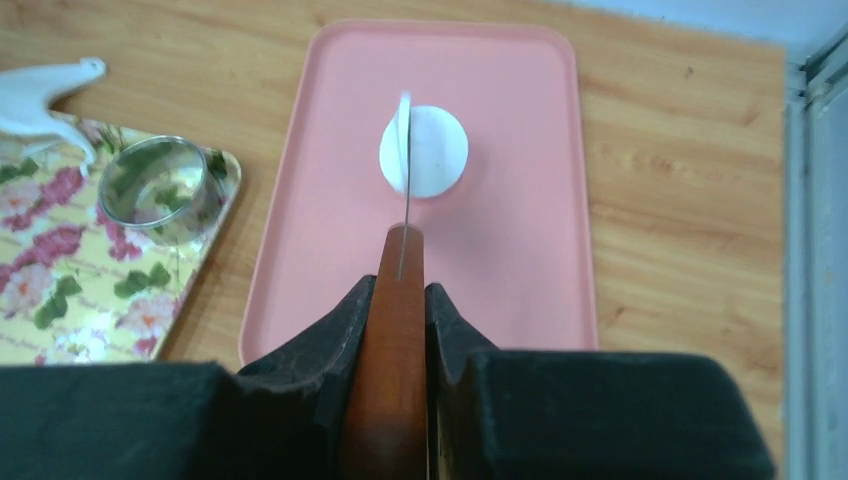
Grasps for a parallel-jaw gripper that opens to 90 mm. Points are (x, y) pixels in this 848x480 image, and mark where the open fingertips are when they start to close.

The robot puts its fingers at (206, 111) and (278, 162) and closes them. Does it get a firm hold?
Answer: No

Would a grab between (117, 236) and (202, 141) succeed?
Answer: Yes

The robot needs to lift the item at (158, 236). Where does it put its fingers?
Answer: [[149, 250], [220, 146]]

